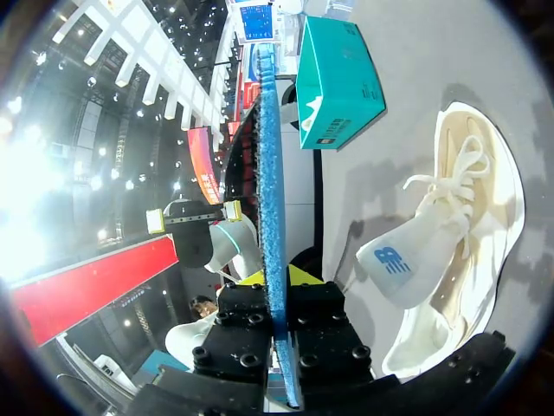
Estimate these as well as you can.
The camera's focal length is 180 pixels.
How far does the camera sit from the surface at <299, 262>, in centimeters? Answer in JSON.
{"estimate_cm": 250.3}

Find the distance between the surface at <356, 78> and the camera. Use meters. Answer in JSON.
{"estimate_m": 0.295}

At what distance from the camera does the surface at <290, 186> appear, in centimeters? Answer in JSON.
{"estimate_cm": 255.9}

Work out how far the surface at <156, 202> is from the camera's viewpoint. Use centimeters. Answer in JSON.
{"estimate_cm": 487.9}

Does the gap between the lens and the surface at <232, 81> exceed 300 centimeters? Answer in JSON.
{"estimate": true}

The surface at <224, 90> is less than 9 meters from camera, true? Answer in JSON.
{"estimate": true}

